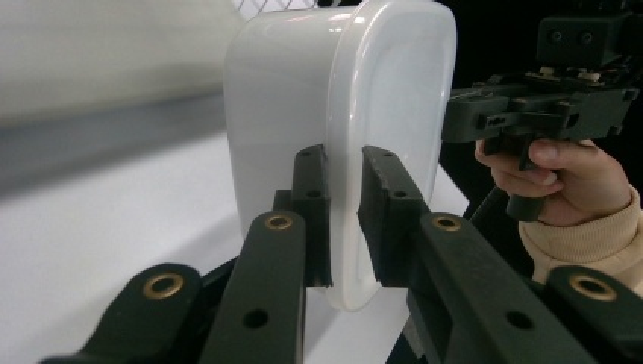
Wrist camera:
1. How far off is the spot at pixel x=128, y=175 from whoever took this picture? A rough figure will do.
Approximately 225 mm.
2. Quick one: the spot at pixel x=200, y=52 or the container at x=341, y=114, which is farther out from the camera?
The spot at pixel x=200, y=52.
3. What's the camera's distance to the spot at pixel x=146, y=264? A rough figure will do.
Approximately 206 mm.
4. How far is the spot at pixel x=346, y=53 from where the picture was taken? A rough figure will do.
Approximately 110 mm.
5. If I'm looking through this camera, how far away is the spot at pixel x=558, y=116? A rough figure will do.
Approximately 186 mm.
